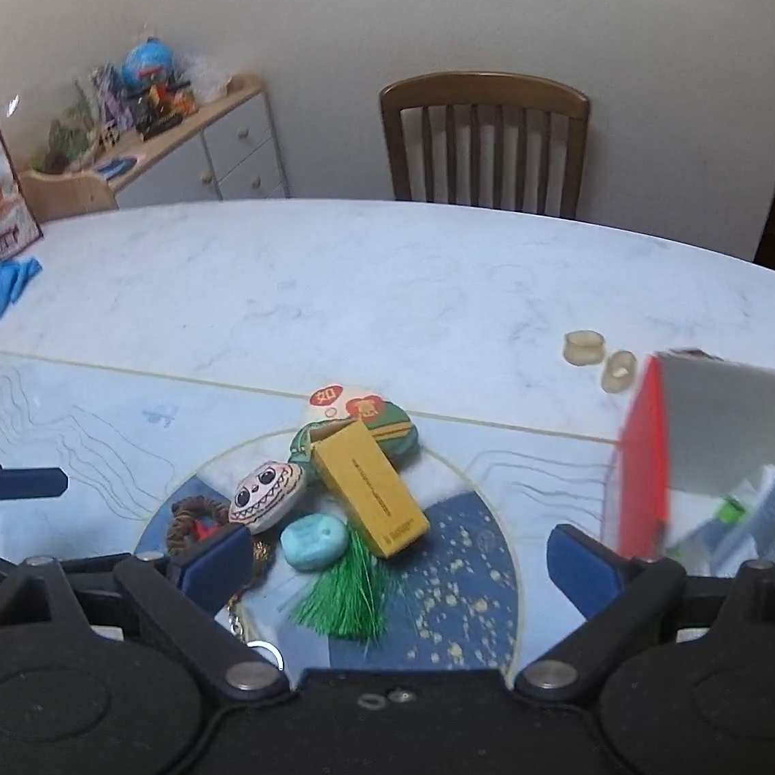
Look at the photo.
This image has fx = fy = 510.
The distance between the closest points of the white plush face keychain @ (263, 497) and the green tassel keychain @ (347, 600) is 1.3 inches.
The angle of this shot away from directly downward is 43 deg.
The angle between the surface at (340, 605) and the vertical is 75 deg.
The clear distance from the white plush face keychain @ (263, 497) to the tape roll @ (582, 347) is 8.5 inches.
